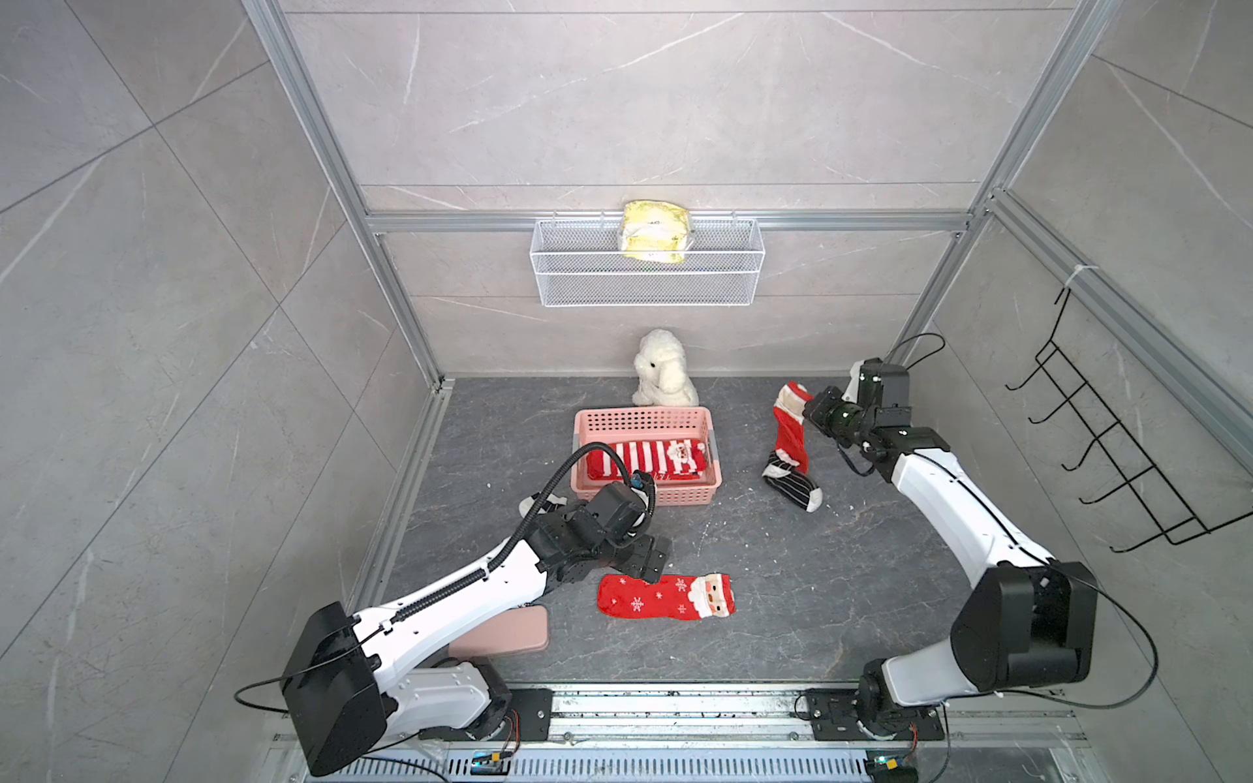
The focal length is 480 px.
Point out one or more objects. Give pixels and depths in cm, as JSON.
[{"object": "red snowflake sock", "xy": [684, 599], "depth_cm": 85.8}, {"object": "red white santa sock", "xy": [658, 457], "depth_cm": 102.2}, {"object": "yellow packet", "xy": [652, 231], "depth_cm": 87.6}, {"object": "metal base rail", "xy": [1045, 738], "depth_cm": 74.1}, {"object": "pink case", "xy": [521, 629], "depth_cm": 84.1}, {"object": "white plush toy", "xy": [660, 362], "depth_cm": 98.3}]
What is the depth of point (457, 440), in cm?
111.1
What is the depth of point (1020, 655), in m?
0.44
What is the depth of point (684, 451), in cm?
102.5
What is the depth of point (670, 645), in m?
0.82
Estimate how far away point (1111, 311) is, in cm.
66.5
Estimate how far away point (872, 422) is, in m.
0.66
